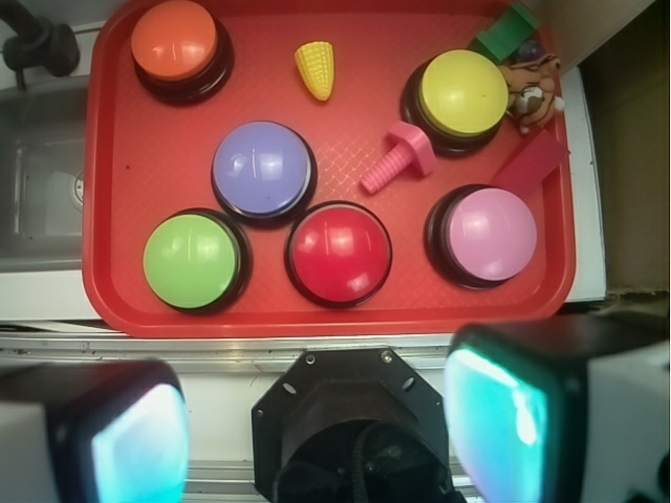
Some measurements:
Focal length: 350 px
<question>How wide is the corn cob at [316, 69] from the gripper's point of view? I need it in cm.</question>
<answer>Roughly 2.8cm.</answer>
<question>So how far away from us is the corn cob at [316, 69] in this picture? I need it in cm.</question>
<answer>It's 27.6cm away.</answer>
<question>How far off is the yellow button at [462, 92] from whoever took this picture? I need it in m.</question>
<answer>Maybe 0.263m.</answer>
